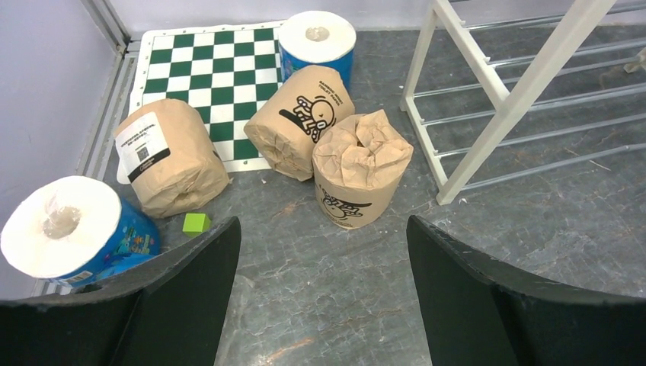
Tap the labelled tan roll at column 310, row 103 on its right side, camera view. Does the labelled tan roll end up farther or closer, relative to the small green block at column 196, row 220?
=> closer
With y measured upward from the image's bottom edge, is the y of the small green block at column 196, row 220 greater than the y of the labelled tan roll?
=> no
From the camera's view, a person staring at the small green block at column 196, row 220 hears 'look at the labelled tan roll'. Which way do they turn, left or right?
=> right
